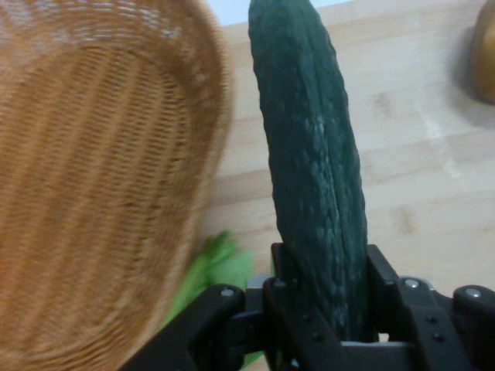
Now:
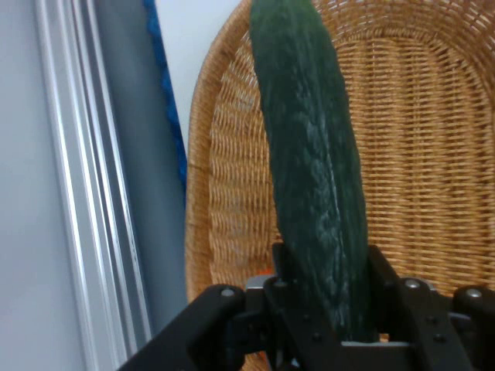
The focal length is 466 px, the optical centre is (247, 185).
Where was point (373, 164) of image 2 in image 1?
[74, 161]
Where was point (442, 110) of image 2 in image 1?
[150, 135]
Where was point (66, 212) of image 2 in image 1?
out of view
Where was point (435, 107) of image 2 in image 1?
[146, 130]
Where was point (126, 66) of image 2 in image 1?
out of view
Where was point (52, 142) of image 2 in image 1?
out of view
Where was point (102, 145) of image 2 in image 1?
out of view
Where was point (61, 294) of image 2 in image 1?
out of view
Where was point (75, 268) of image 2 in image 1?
out of view
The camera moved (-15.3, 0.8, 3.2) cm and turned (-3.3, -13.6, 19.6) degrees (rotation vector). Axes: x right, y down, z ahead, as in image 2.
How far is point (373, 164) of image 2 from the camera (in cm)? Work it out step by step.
Same point in image 1: (74, 161)
Lens distortion: small
With the camera's turn undone = (74, 161) rotated by (3.3, 13.6, -19.6) degrees = (187, 175)
Disparity in x = 187 − 373 = -186 px
Pixels from centre = 187 − 247 = -60 px
Depth = (focal length × move right − pixels from centre × move ahead) ÷ disparity = (466 × (-15.3) − (-60) × 3.2) ÷ (-186) = (-7129.8 − (-192)) ÷ (-186) = -6937.8 ÷ (-186) = 37.3 cm
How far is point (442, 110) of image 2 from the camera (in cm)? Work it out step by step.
Same point in image 1: (150, 135)
Lens distortion: small
With the camera's turn undone = (150, 135) rotated by (3.3, 13.6, -19.6) degrees = (244, 126)
Disparity in x = 244 − 442 = -198 px
Pixels from centre = 244 − 247 = -3 px
Depth = (focal length × move right − pixels from centre × move ahead) ÷ disparity = (466 × (-15.3) − (-3) × 3.2) ÷ (-198) = (-7129.8 − (-9.6)) ÷ (-198) = -7120.2 ÷ (-198) = 36.0 cm
